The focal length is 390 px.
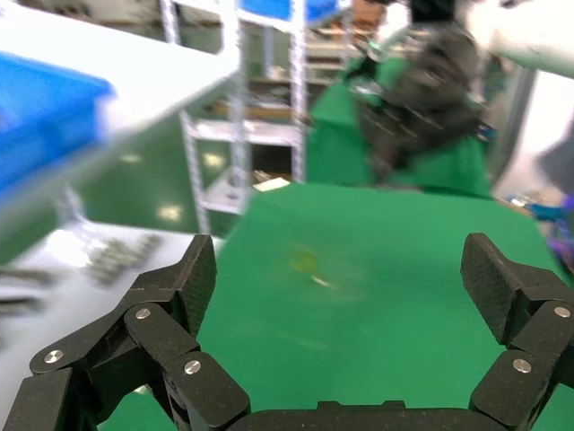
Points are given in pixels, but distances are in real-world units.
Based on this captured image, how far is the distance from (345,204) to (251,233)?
21.6cm

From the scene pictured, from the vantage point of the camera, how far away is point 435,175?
1339mm

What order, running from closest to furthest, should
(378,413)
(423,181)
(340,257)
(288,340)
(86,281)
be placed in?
(378,413), (288,340), (340,257), (86,281), (423,181)

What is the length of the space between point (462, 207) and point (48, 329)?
0.833 m

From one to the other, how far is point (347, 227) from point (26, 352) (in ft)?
1.979

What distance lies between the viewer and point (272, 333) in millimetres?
538

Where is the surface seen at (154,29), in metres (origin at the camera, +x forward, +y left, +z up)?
(4.375, 1.442, 2.042)

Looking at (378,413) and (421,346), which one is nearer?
(378,413)

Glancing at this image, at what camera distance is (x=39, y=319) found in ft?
2.439

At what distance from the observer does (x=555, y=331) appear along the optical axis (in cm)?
9.3

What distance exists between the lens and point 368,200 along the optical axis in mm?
840

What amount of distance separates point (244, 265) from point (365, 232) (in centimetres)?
23.8

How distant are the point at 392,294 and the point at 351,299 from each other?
0.066 meters

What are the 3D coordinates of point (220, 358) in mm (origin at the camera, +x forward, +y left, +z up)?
(506, 85, -185)

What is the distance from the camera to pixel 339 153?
4.582ft

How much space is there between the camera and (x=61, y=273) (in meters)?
0.815

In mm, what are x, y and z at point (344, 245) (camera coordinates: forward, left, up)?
(703, -106, -55)

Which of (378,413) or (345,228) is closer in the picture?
(378,413)

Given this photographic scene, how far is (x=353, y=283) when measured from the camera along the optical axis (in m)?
0.618

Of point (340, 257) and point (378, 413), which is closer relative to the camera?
point (378, 413)

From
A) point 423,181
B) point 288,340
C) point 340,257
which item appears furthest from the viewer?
point 423,181

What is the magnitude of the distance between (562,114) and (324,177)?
1.241 meters

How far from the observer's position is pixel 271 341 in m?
0.526
